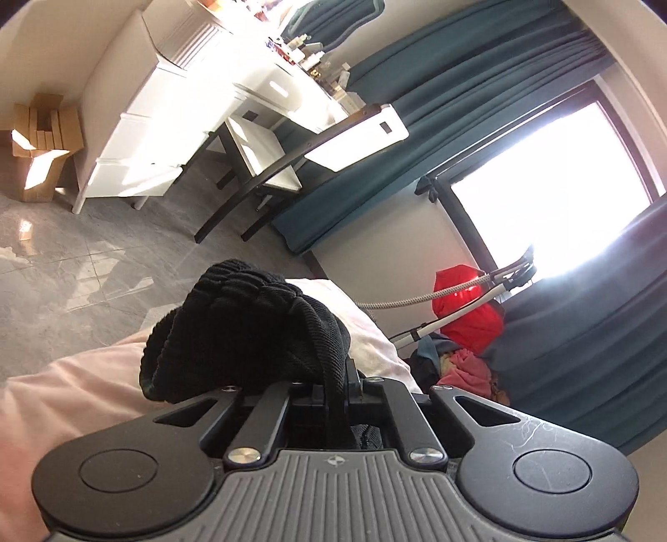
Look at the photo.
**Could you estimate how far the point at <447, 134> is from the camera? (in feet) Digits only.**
5

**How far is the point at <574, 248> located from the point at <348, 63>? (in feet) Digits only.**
6

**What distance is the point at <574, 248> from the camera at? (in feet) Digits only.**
5

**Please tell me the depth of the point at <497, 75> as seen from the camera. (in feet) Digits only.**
4

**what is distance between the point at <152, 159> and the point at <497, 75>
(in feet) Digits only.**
6

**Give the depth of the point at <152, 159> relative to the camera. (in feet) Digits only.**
3

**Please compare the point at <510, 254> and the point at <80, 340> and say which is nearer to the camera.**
point at <80, 340>

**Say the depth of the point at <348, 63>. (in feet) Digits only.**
5

